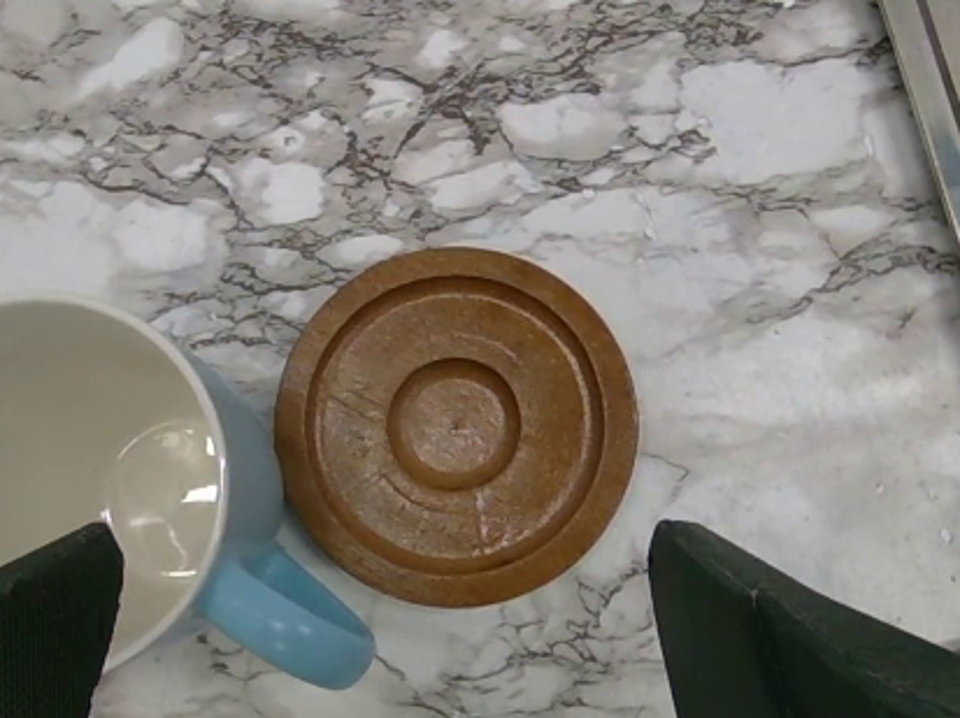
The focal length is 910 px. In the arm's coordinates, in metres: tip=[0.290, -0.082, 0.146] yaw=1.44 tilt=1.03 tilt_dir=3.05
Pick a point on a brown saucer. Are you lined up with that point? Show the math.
Brown saucer: at (459, 407)
Spot straight below the gripper: (435, 555)
Error right in the image ≈ 0.008 m
Error up in the image ≈ 0.044 m
Image right, in the arm's axes = (cos(yaw), sin(yaw)) = (cos(1.44), sin(1.44)) = (0.130, 0.991)
Image up, in the arm's axes = (-sin(yaw), cos(yaw)) = (-0.991, 0.130)
Move = error right * image right + error up * image up = 0.008 * (0.130, 0.991) + 0.044 * (-0.991, 0.130) = (-0.043, 0.014) m
Target = tip + move = (0.290, -0.082) + (-0.043, 0.014) = (0.247, -0.068) m
Distance to move = sqrt((-0.043)^2 + 0.014^2) = 0.045 m
Lined up (within 0.02 m)? 0.045 >= 0.02, so no
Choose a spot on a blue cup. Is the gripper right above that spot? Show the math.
Blue cup: at (40, 417)
Spot straight below the gripper: (435, 555)
Error right in the image ≈ -0.102 m
Error up in the image ≈ 0.036 m
Image right, in the arm's axes = (cos(yaw), sin(yaw)) = (cos(1.44), sin(1.44)) = (0.130, 0.991)
Image up, in the arm's axes = (-sin(yaw), cos(yaw)) = (-0.991, 0.130)
Move = error right * image right + error up * image up = -0.102 * (0.130, 0.991) + 0.036 * (-0.991, 0.130) = (-0.049, -0.096) m
Target = tip + move = (0.290, -0.082) + (-0.049, -0.096) = (0.241, -0.178) m
Distance to move = sqrt((-0.049)^2 + (-0.096)^2) = 0.108 m
Lined up (within 0.02 m)? 0.108 >= 0.02, so no
